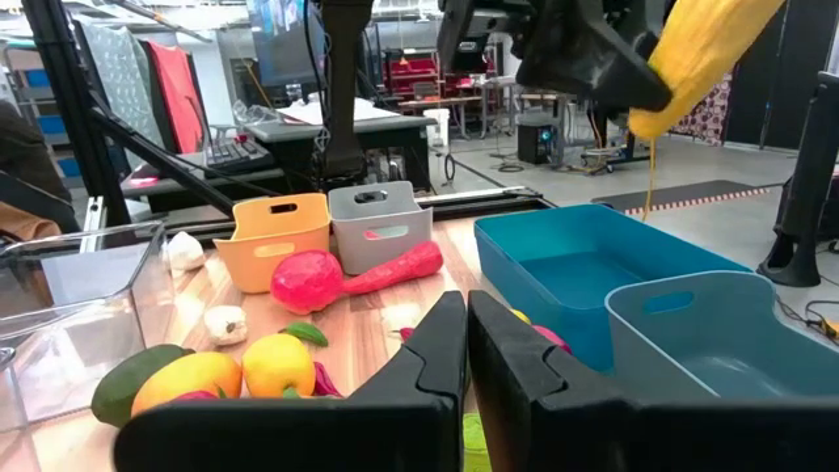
Tell me how much farther the gripper must advance to line up with the green vegetable seen at (121, 384).
15.9 centimeters
in gripper-cam coordinates, is the teal bin seen at (703, 342) an up move or a down move?
Down
Move the end effector until it points at the green vegetable seen at (121, 384) — how far in each direction, sideways and vertical?
Left: 23.7 centimeters and down: 15.5 centimeters
